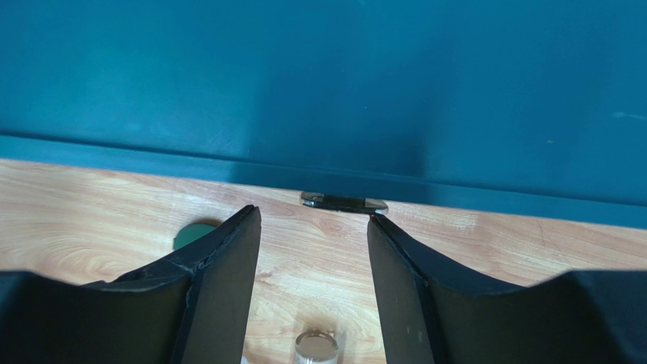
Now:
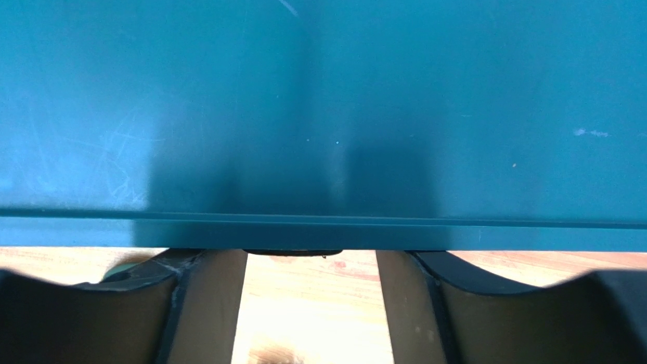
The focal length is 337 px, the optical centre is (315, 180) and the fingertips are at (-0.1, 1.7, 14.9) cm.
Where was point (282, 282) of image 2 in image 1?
[331, 254]
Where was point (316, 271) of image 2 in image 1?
[364, 246]
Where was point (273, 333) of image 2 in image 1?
[320, 301]
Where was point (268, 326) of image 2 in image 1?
[315, 294]
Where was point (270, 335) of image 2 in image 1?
[316, 303]
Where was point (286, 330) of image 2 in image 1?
[331, 300]
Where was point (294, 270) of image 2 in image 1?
[342, 244]
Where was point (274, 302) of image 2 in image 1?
[322, 273]
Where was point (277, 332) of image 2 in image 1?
[323, 301]
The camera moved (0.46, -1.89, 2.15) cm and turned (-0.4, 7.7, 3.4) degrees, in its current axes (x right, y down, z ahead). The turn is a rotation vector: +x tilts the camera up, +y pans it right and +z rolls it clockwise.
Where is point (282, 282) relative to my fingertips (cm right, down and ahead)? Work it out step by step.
In image 1: (331, 254)
Lens distortion: small
With the camera's turn undone = (331, 254) rotated by (0.4, -7.7, -3.4) degrees = (290, 252)
Shift in y = 252 - 282 = -30 px
Pixels from centre = 252 - 180 = 72 px
Depth = (focal length * move down - pixels from centre * move ahead) / shift = (337 * (-1.89) - 72 * 2.15) / (-30) = (-636.93 - 154.8) / (-30) = -791.73 / (-30) = 26.4 cm
Right of the camera = (x - centre x) * depth / focal length = (282 - 315) * 26.4 / 337 = -2.6 cm
Down from the camera = (y - centre y) * depth / focal length = (282 - 180) * 26.4 / 337 = 8.0 cm
Offset = (right, down, depth) - fingertips = (-2.6, 8.0, 26.4) - (-0.1, 1.7, 14.9) = (-2.5, 6.3, 11.5) cm
Between the fingers? no
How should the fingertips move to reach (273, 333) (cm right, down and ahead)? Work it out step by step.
In image 1: (320, 301)
Lens distortion: small
With the camera's turn undone = (320, 301) rotated by (0.4, -7.7, -3.4) degrees = (282, 300)
Shift in y = 300 - 333 = -33 px
Pixels from centre = 300 - 180 = 120 px
Depth = (focal length * move down - pixels from centre * move ahead) / shift = (337 * (-1.89) - 120 * 2.15) / (-33) = (-636.93 - 258) / (-33) = -894.93 / (-33) = 27.1 cm
Right of the camera = (x - centre x) * depth / focal length = (273 - 315) * 27.1 / 337 = -3.4 cm
Down from the camera = (y - centre y) * depth / focal length = (333 - 180) * 27.1 / 337 = 12.3 cm
Offset = (right, down, depth) - fingertips = (-3.4, 12.3, 27.1) - (-0.1, 1.7, 14.9) = (-3.3, 10.6, 12.2) cm
Between the fingers? no
